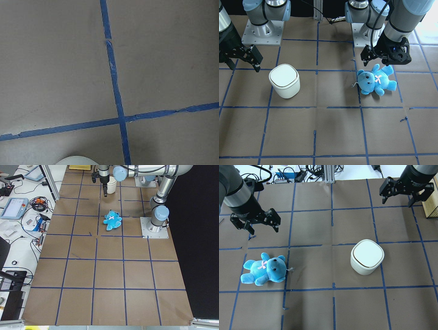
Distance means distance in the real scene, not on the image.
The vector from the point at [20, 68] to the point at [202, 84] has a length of 30 cm.
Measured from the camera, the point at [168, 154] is 46 cm away.
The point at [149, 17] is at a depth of 47 cm.
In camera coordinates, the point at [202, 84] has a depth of 46 cm.
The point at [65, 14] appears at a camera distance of 47 cm.
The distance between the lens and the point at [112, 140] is 47 cm.
